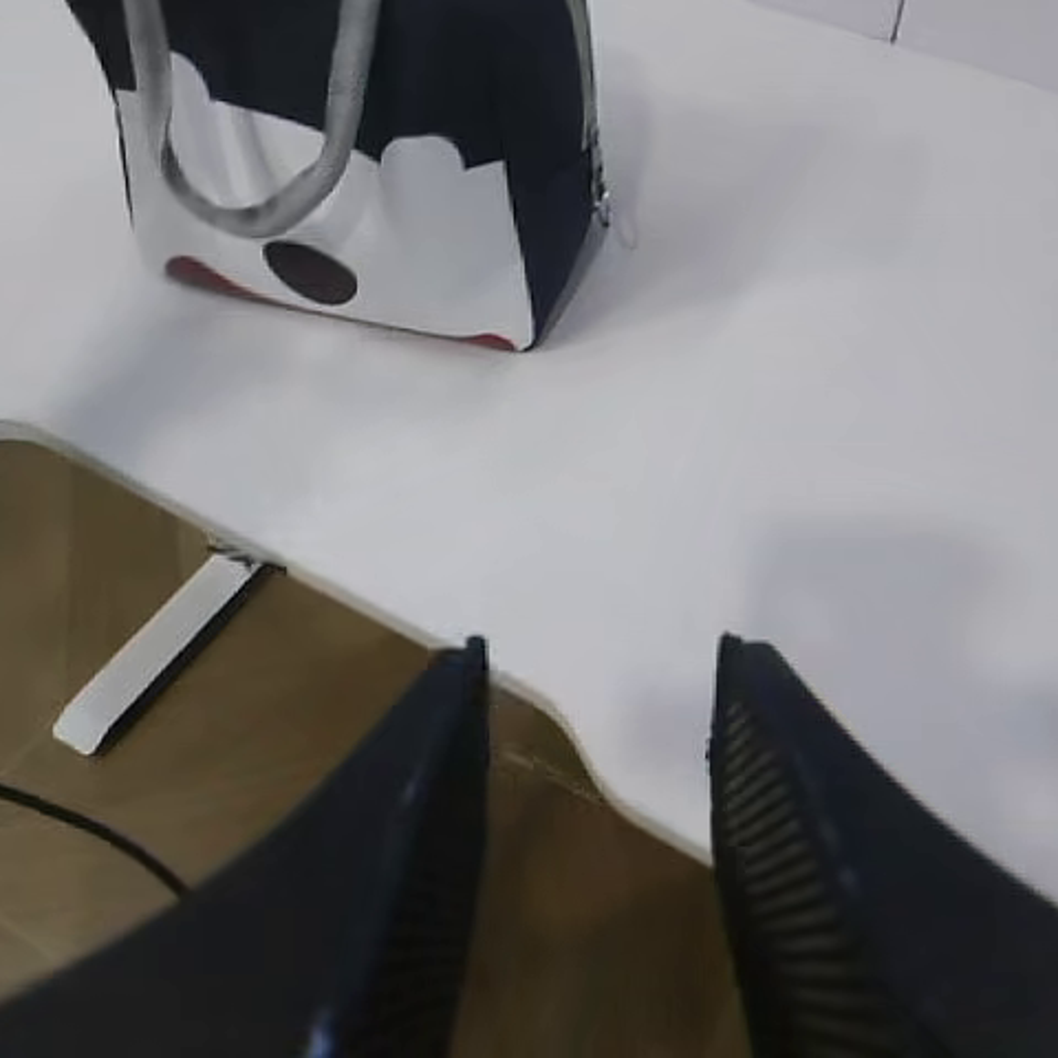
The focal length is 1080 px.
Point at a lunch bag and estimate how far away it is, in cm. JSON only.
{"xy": [373, 166], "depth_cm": 50.1}
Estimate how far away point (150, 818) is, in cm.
129.5
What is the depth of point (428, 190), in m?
0.506
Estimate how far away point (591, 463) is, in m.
0.547
